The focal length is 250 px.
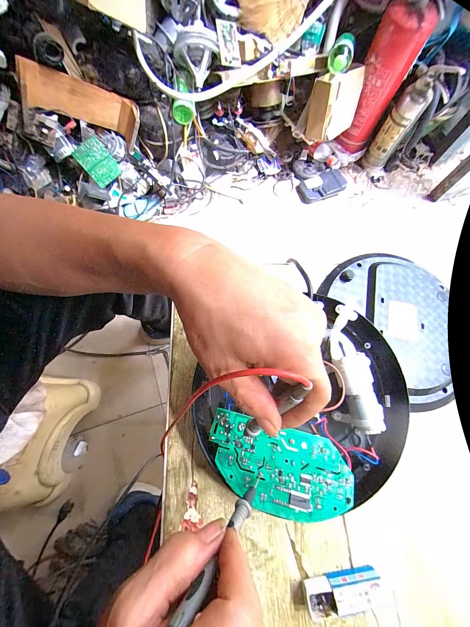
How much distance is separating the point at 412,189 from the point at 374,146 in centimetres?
25.0

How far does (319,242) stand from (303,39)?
2.143 feet

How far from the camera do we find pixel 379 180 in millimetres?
1023

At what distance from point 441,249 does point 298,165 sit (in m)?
0.677

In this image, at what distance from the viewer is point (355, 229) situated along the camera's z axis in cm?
103.5

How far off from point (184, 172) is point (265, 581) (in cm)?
106.5

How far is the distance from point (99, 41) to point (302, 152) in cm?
72.8

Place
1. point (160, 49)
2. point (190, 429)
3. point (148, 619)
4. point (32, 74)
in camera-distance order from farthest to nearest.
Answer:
point (160, 49) > point (32, 74) > point (190, 429) > point (148, 619)

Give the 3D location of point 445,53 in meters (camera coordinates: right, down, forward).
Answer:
(0.679, -0.842, 0.782)

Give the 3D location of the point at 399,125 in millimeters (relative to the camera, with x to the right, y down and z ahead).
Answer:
(576, -662, 860)

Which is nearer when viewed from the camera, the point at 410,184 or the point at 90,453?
the point at 90,453

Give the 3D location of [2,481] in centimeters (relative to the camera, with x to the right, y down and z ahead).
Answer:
(-35.4, 25.3, 39.2)

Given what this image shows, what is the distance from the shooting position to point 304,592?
0.255 meters

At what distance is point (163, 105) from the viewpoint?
0.788 m

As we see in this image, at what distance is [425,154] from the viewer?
1.028m

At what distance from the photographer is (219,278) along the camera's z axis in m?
0.146

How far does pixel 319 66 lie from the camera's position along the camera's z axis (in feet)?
2.507

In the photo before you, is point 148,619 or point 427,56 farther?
point 427,56

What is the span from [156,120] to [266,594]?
1114mm

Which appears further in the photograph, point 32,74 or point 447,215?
point 447,215

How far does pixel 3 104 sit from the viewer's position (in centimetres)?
70.3

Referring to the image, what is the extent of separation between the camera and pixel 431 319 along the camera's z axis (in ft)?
1.092

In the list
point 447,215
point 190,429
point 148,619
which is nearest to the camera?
point 148,619
